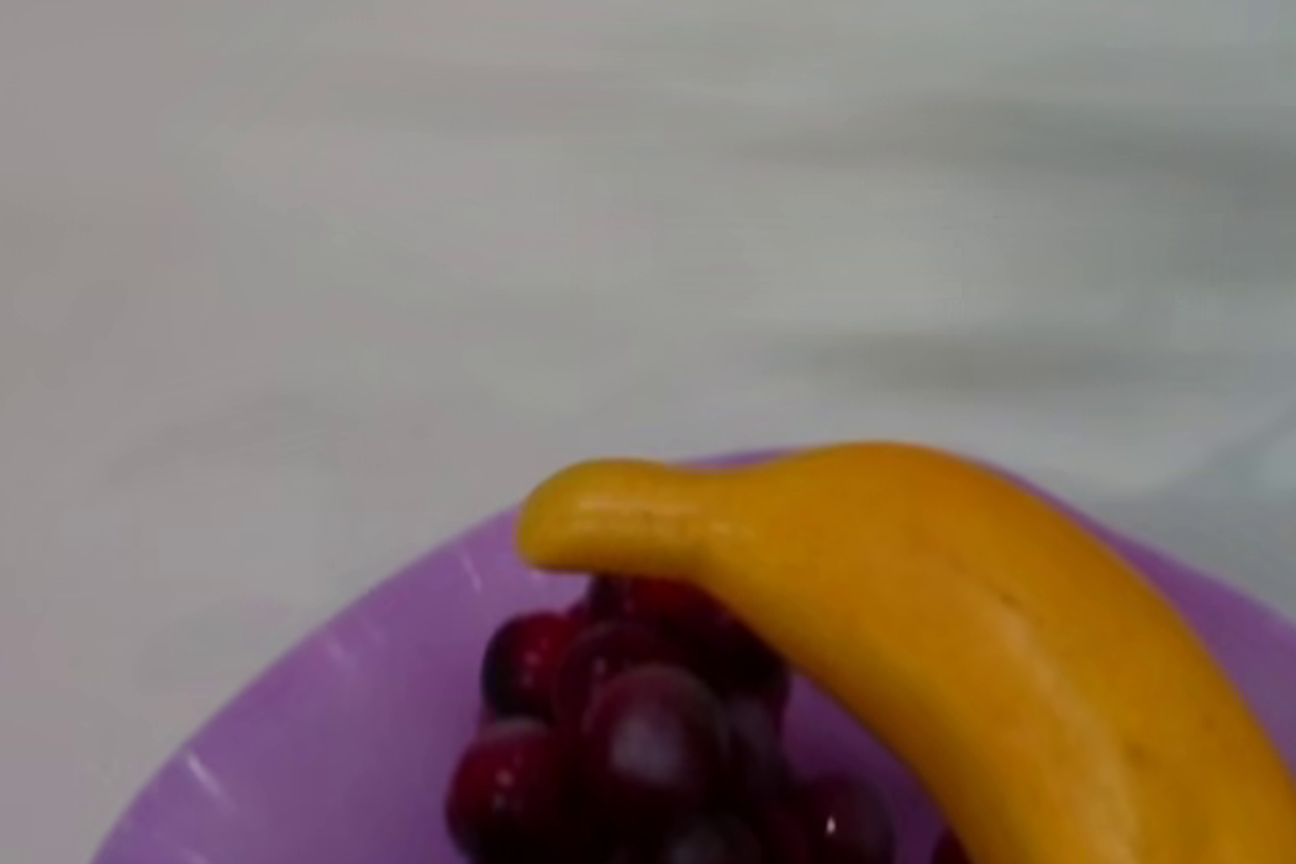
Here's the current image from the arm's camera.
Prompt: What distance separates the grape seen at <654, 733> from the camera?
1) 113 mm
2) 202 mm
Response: 2

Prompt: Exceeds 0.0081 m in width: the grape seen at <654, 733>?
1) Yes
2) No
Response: 1

